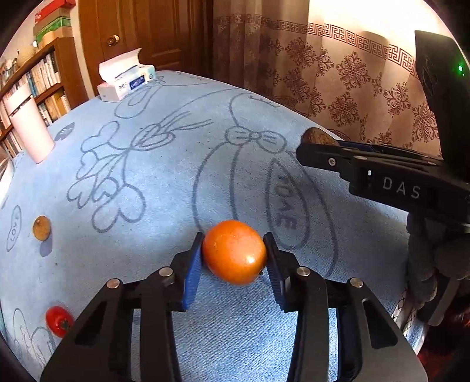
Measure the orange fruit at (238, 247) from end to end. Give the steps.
Physical span ≈ 3.6 cm
Opposite edges: (212, 273), (256, 231)
Apparent span = √((256 - 212)² + (273 - 231)²) = 61 px
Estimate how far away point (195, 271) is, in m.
0.085
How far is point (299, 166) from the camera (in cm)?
17.9
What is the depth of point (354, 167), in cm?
6.9
